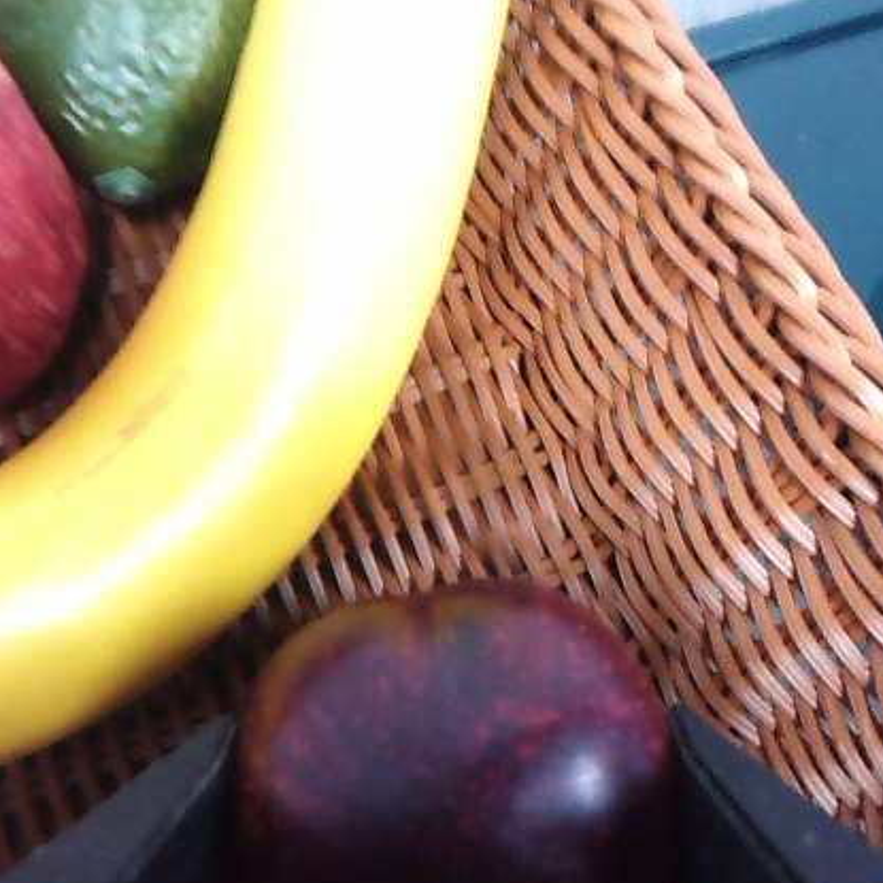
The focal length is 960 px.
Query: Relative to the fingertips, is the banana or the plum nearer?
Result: plum
